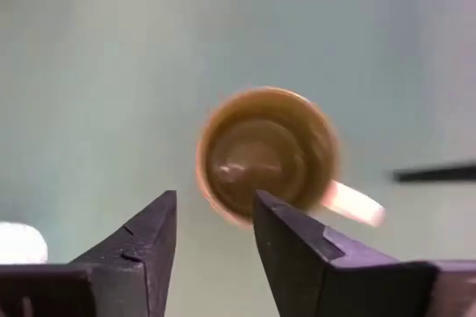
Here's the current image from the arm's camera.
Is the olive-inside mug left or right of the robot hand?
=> right
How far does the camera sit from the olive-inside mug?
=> 21.9cm
